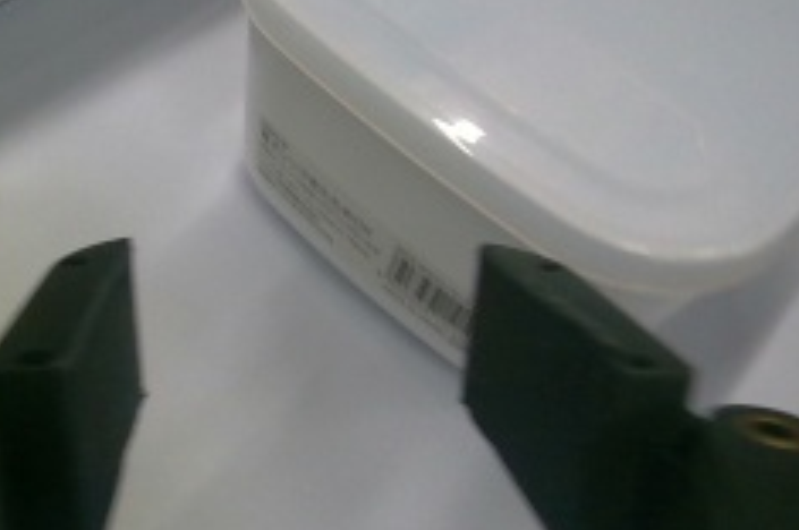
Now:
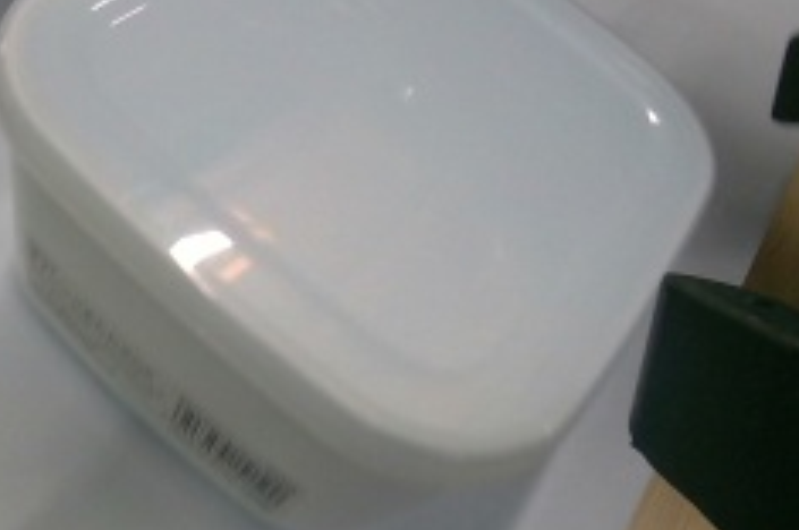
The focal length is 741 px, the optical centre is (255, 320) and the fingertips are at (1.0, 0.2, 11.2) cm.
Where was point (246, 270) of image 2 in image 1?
[489, 126]
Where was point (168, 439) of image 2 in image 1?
[375, 297]
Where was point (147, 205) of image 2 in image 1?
[397, 77]
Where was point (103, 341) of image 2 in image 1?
[327, 207]
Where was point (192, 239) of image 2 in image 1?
[440, 103]
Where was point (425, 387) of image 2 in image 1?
[650, 204]
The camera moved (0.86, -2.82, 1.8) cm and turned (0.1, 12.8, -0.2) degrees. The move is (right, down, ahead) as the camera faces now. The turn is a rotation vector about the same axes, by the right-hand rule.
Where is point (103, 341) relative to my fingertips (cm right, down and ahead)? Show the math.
Match in image 1: (327, 207)
Lens distortion: small
Corrected for the turn = (327, 207) rotated by (-0.1, -12.8, 0.2) degrees = (161, 208)
Disparity in y = 208 - 341 = -133 px
Pixels from centre = 208 - 320 = -112 px
Depth = (focal length · move down - pixels from centre · move ahead) / disparity = (741 · (-2.82) - (-112) · 1.8) / (-133) = (-2089.62 - (-201.6)) / (-133) = -1888.02 / (-133) = 14.2 cm
Right of the camera = (x - centre x) · depth / focal length = (103 - 255) · 14.2 / 741 = -2.9 cm
Down from the camera = (y - centre y) · depth / focal length = (341 - 320) · 14.2 / 741 = 0.4 cm
Offset = (right, down, depth) - fingertips = (-2.9, 0.4, 14.2) - (1.0, 0.2, 11.2) = (-3.9, 0.2, 3.0) cm
Would the fingertips close on that exact spot? no
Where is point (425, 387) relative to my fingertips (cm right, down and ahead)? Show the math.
Match in image 1: (650, 204)
Lens distortion: small
Corrected for the turn = (650, 204) rotated by (-0.1, -12.8, 0.2) degrees = (457, 216)
Disparity in y = 216 - 387 = -171 px
Pixels from centre = 216 - 320 = -104 px
Depth = (focal length · move down - pixels from centre · move ahead) / disparity = (741 · (-2.82) - (-104) · 1.8) / (-171) = (-2089.62 - (-187.2)) / (-171) = -1902.42 / (-171) = 11.1 cm
Right of the camera = (x - centre x) · depth / focal length = (425 - 255) · 11.1 / 741 = 2.5 cm
Down from the camera = (y - centre y) · depth / focal length = (387 - 320) · 11.1 / 741 = 1.0 cm
Offset = (right, down, depth) - fingertips = (2.5, 1.0, 11.1) - (1.0, 0.2, 11.2) = (1.5, 0.8, -0.1) cm
Would the fingertips close on that exact spot? yes
